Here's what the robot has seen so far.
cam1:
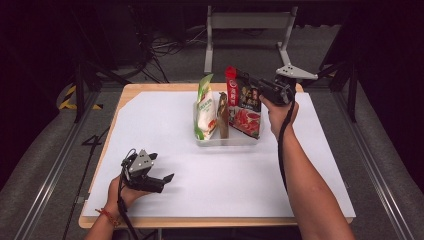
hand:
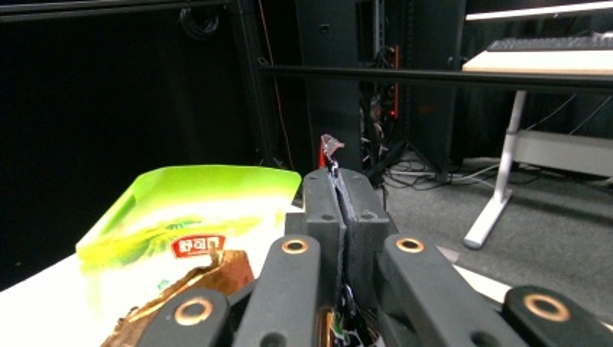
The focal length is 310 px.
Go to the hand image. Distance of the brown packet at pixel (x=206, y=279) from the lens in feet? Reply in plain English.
Its depth is about 0.5 feet.

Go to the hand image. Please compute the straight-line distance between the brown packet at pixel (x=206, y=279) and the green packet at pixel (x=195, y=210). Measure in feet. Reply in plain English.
Approximately 0.3 feet.

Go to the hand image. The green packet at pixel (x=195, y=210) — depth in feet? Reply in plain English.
It's roughly 0.8 feet from the lens.

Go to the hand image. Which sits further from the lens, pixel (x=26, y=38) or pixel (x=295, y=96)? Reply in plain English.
I think pixel (x=295, y=96).

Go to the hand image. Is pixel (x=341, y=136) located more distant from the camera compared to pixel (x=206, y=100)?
Yes.

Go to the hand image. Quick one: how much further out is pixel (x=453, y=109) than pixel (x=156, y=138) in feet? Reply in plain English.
The gap is 0.6 feet.

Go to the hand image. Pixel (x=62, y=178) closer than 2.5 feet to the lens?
No.

